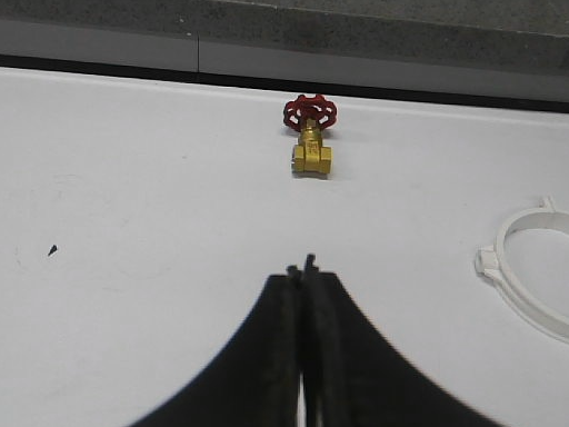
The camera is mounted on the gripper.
Is pixel x=392, y=399 at a shallower depth than pixel x=446, y=195? True or false?
=> True.
Pixel x=193, y=403 — depth, in cm?
=> Around 7.3 centimetres.
Kindly provide the distance between pixel x=163, y=92 and pixel x=193, y=403. In cm, please.
=> Around 52.3 centimetres.
